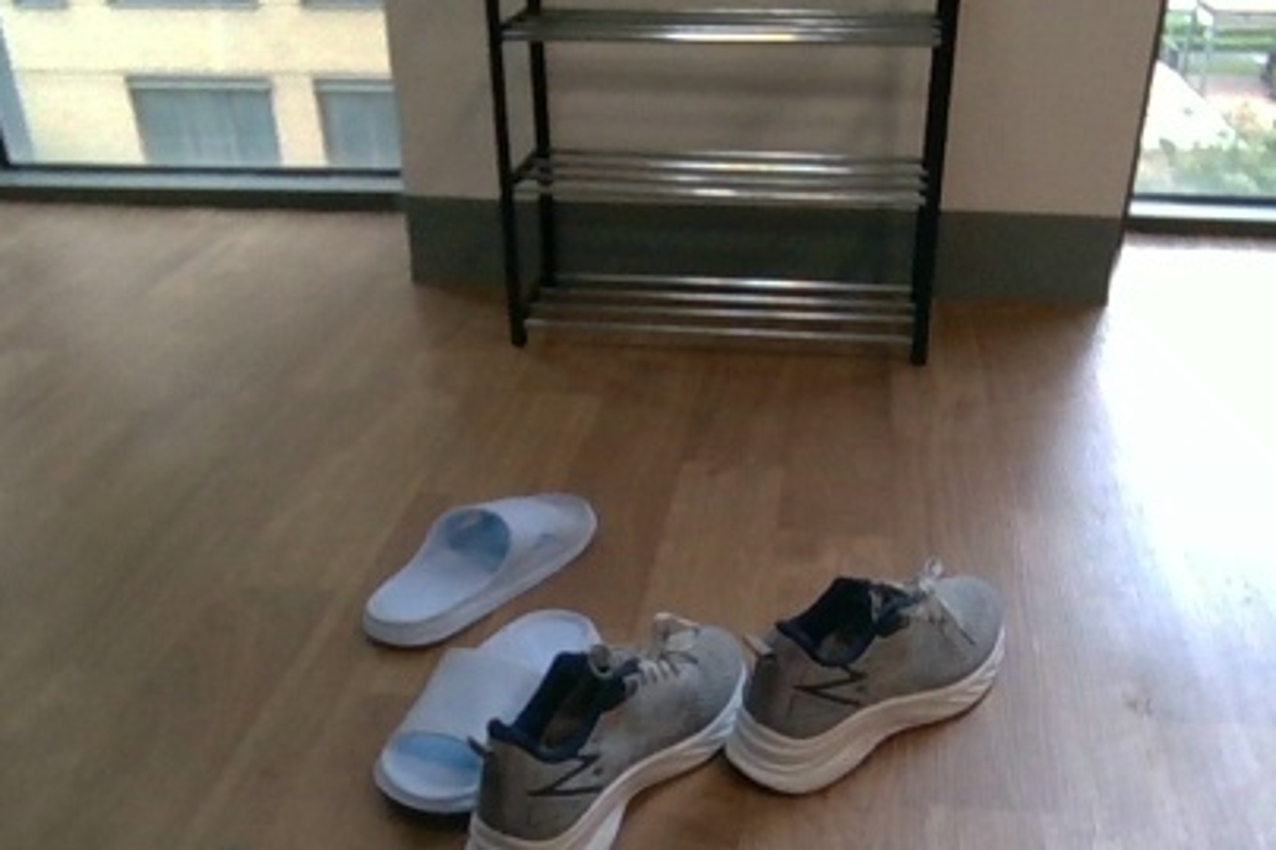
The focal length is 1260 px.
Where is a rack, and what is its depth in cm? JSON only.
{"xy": [863, 311], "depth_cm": 162.7}
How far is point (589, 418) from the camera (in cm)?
139.0
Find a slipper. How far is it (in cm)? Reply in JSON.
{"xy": [484, 551], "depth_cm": 107.0}
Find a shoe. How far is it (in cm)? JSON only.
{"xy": [879, 661], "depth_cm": 86.5}
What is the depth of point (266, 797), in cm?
85.2
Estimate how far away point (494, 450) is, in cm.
132.0
